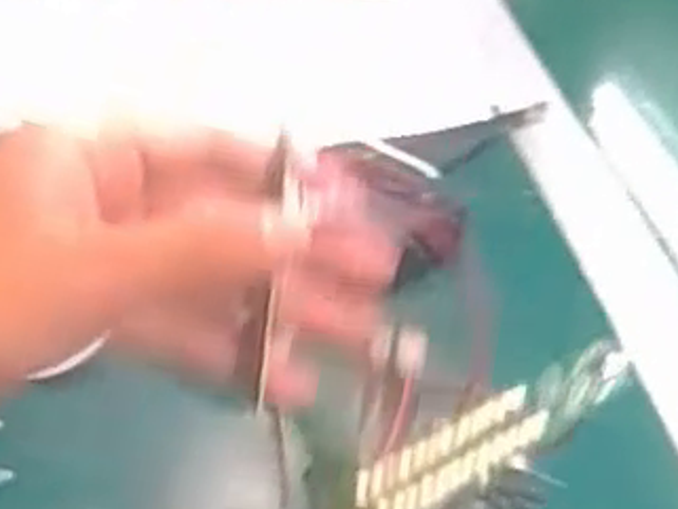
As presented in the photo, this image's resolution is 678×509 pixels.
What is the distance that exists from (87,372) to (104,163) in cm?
18.1

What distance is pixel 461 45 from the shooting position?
0.902 metres

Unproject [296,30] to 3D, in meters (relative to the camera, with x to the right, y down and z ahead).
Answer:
(-0.028, -0.147, 0.912)

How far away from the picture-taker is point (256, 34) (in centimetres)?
91.9

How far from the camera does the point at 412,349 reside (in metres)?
0.398

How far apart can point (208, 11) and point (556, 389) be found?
589 mm

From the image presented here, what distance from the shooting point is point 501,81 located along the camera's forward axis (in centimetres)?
91.6

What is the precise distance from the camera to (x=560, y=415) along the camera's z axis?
375 millimetres

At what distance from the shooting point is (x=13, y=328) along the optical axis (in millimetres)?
348

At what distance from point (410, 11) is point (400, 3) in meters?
0.010

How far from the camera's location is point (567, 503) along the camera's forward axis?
1.597 ft

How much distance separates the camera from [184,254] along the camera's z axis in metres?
0.345

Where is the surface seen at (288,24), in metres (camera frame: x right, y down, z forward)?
(-0.033, -0.150, 0.907)

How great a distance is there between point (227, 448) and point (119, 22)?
49.5 centimetres

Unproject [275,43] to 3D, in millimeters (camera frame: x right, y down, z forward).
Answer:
(-42, -140, 921)

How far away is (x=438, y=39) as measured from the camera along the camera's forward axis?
904mm
